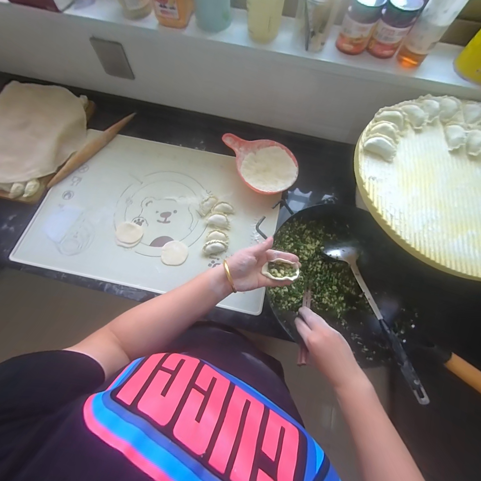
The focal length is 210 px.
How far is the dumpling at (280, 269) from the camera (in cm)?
38.6
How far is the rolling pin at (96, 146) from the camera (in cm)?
65.9
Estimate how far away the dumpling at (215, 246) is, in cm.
55.2
